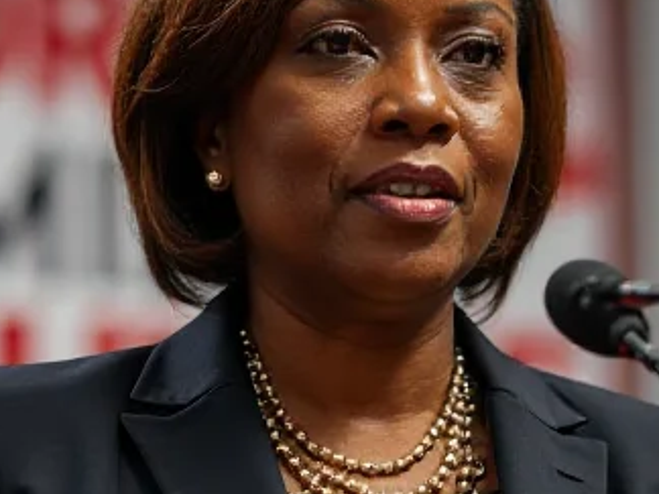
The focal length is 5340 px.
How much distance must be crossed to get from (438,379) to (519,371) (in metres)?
0.09

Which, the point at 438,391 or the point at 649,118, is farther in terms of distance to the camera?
the point at 649,118

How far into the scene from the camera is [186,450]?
13.1 ft

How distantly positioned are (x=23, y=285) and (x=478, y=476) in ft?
18.6

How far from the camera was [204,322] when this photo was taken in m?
4.28

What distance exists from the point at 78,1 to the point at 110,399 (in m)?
6.04

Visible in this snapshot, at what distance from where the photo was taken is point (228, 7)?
4.03 metres

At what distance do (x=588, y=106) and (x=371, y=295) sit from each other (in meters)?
6.96

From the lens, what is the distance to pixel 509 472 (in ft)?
13.4

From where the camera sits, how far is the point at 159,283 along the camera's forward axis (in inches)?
176

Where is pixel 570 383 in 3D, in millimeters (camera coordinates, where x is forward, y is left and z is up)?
(4434, -200, -113)

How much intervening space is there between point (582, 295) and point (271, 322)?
31 cm

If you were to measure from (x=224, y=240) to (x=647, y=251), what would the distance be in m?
6.75

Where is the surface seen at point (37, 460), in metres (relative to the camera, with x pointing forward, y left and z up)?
(3.95, 0.22, -0.16)

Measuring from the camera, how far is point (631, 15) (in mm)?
11307

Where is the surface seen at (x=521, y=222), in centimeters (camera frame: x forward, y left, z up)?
(457, -16, 2)

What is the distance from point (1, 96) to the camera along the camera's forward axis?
9.95 meters

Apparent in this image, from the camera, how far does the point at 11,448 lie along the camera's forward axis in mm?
3963

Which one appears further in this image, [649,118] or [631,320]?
[649,118]

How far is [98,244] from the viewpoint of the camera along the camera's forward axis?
9.94 meters

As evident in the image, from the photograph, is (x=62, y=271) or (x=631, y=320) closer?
(x=631, y=320)
